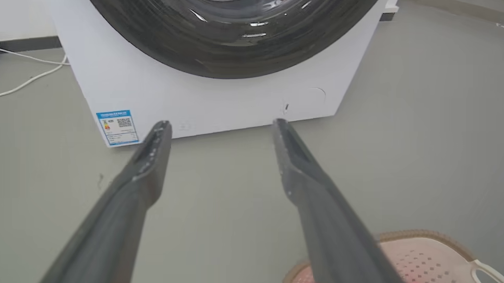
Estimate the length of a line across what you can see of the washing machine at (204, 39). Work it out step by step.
Physical size ≈ 60.1 cm
Endpoints: (60, 39), (370, 39)
Apparent size = 370 − 60 = 310 px
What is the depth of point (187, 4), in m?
0.41
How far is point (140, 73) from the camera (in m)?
0.49
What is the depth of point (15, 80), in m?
0.87
